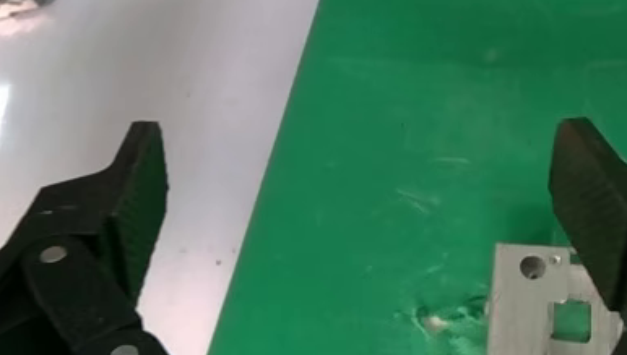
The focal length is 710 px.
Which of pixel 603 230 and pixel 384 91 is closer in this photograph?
pixel 603 230

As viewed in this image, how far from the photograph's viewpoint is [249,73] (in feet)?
1.604

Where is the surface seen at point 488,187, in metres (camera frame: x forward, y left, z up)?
(0.278, -0.068, -0.003)

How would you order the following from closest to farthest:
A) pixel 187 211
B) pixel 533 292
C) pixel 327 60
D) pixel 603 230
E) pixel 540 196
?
1. pixel 603 230
2. pixel 533 292
3. pixel 540 196
4. pixel 327 60
5. pixel 187 211

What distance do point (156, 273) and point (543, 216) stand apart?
25.7 cm

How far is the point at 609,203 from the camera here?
13.1 centimetres

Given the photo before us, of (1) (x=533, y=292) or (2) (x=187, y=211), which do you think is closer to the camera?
(1) (x=533, y=292)

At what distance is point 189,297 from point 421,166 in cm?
19.7

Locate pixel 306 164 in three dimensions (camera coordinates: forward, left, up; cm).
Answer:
(30.9, 0.3, 0.6)

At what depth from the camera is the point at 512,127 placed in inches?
11.22

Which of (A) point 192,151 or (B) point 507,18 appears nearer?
(B) point 507,18

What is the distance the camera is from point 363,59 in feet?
1.059

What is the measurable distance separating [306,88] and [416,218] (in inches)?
3.34

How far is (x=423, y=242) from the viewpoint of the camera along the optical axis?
276 mm

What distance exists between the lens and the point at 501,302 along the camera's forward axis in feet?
0.750

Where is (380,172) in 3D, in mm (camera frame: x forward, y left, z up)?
(296, -28, 3)

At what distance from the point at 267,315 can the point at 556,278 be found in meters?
0.112

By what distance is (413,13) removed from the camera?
326mm

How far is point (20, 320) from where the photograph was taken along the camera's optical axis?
0.107m

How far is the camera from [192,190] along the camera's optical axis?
1.510 feet

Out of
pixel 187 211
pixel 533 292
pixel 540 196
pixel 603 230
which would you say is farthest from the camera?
pixel 187 211

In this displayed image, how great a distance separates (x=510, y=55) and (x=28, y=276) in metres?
0.239

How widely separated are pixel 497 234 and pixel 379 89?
8.5 cm
